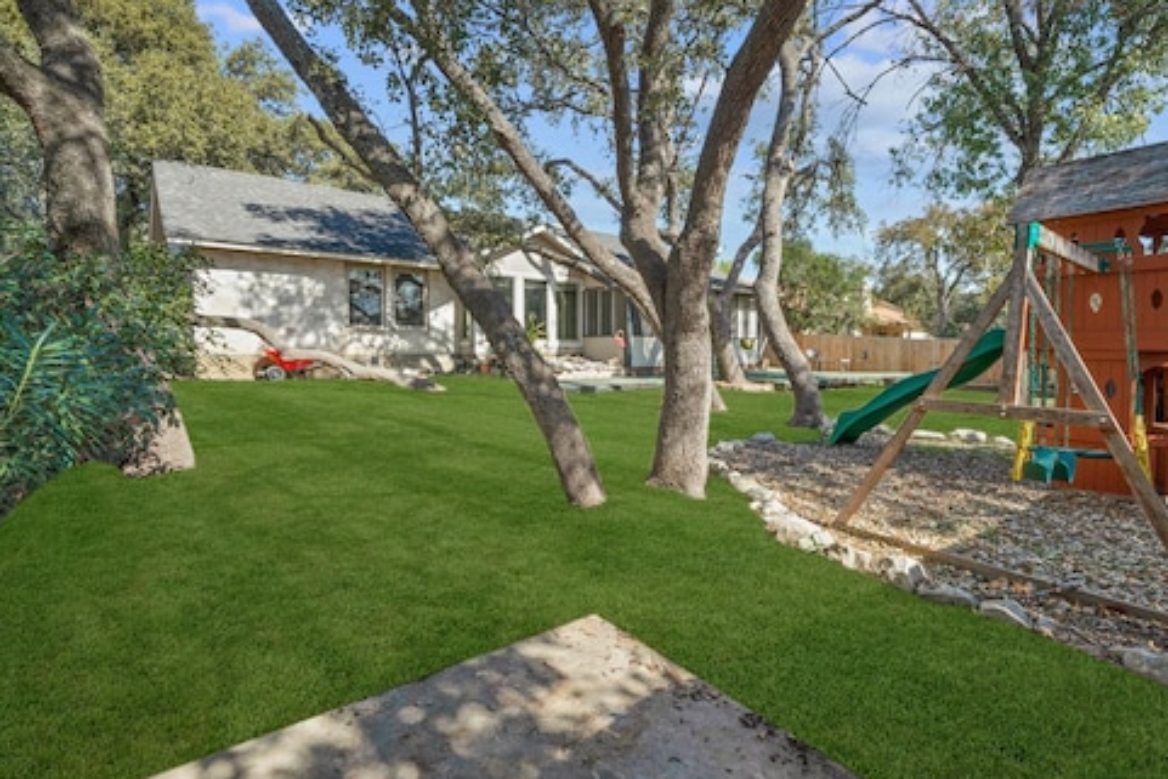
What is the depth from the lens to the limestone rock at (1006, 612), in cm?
355.5
